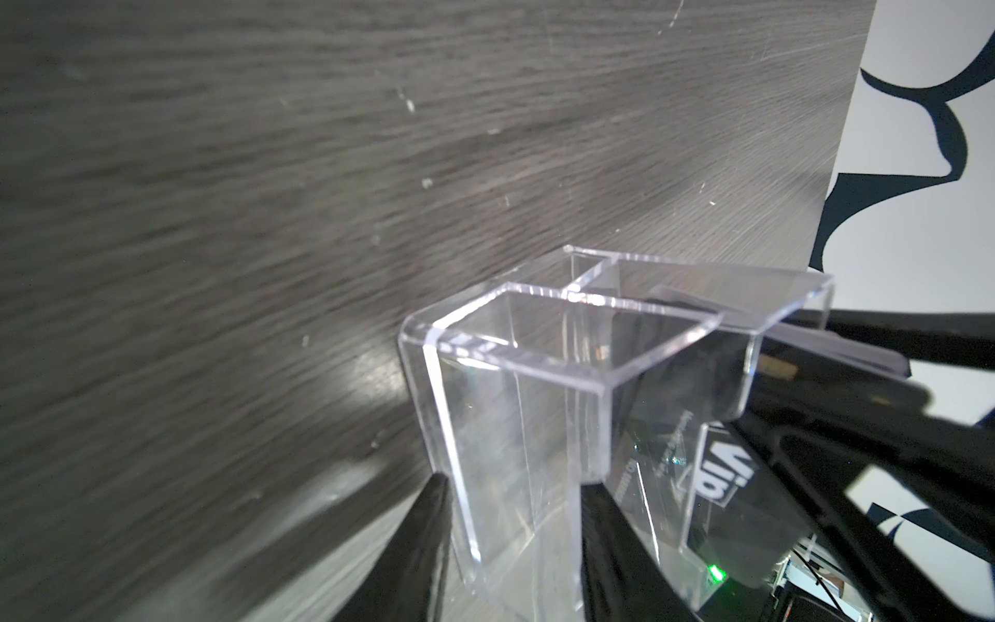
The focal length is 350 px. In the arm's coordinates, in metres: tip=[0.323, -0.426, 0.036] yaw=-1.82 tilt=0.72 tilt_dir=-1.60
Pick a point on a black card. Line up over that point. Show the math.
Black card: pixel (724, 477)
Going straight down, the gripper lands at: (465, 464)
Error right in the image ≈ 0.047 m
Error up in the image ≈ 0.006 m (measured parallel to the ground, though from here the point appears below the landing spot)
Image right, in the arm's axes = (cos(yaw), sin(yaw)) = (cos(-1.82), sin(-1.82)) = (-0.247, -0.969)
Image up, in the arm's axes = (-sin(yaw), cos(yaw)) = (0.969, -0.247)
Move = error right × image right + error up × image up = 0.047 × (-0.247, -0.969) + 0.006 × (0.969, -0.247) = (-0.006, -0.047) m
Goal = tip + move = (0.323, -0.426) + (-0.006, -0.047) = (0.317, -0.473) m
Distance to move = √((-0.006)² + (-0.047)²) = 0.047 m
Lined up before moving (within 0.02 m)? 0.047 ≥ 0.02, so no
